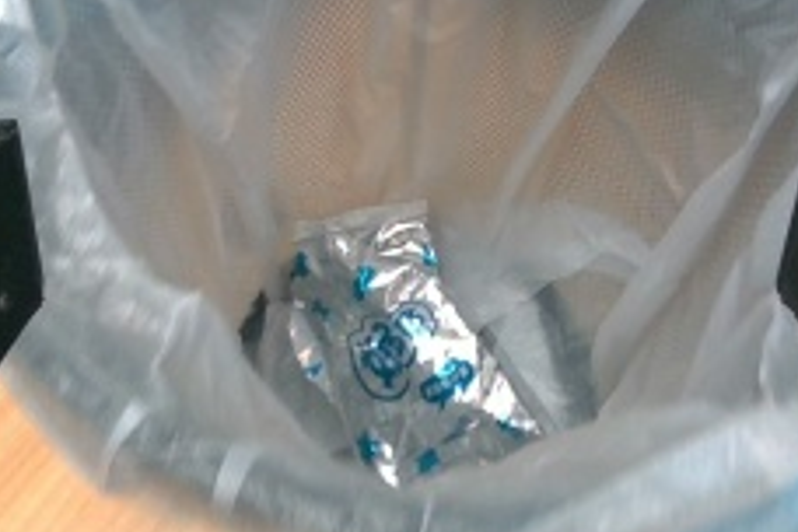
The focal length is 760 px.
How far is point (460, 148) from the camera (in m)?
0.37
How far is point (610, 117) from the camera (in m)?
0.31
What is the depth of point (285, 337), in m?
0.40
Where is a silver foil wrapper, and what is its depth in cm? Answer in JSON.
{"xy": [400, 362], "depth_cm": 38.6}
